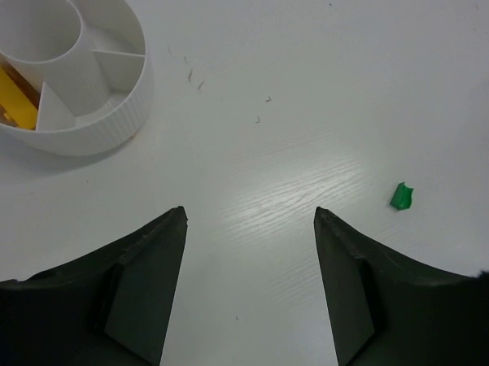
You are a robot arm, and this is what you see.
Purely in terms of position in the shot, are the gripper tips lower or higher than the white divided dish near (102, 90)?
lower
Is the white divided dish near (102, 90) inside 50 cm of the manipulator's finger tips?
yes
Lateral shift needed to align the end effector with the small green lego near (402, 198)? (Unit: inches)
6.9 in to the right
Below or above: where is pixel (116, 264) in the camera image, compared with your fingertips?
below
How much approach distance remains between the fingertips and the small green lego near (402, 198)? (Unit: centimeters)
~14.4 cm
